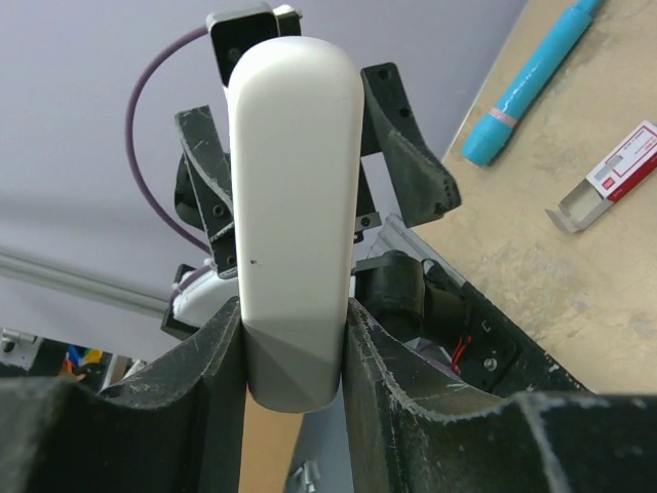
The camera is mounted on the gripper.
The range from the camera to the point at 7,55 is 58.1 centimetres.
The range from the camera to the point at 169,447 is 5.4 centimetres.
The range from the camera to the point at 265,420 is 79.0 centimetres.
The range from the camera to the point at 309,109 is 8.7 centimetres.
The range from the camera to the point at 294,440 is 77.0 centimetres.
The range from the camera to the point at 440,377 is 8.3 centimetres.
